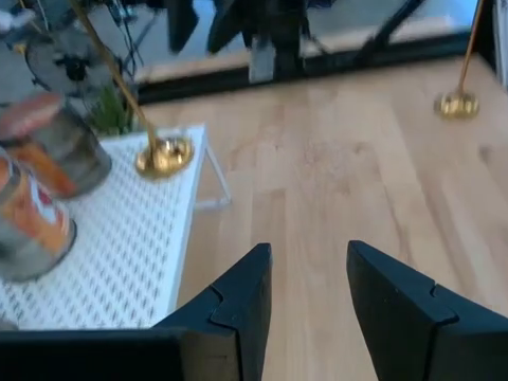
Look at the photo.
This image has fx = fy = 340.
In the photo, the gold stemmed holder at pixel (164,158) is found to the left of the gripper.
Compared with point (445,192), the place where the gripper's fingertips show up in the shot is lower.
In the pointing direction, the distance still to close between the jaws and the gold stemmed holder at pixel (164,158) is 25.5 centimeters.
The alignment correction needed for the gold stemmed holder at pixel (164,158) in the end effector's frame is 12.7 centimeters left and 3.3 centimeters down.
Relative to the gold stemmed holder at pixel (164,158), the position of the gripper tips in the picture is lower.
